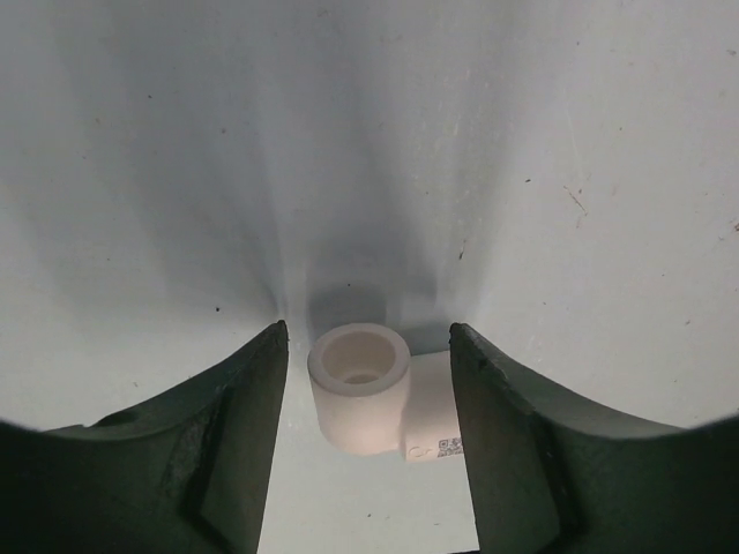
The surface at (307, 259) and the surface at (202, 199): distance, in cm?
3.6 cm
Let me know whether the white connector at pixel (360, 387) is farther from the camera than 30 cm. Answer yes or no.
no
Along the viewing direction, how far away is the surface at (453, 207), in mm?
141 mm
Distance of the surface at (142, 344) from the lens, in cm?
15.4 cm
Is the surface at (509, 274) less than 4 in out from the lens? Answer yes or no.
no
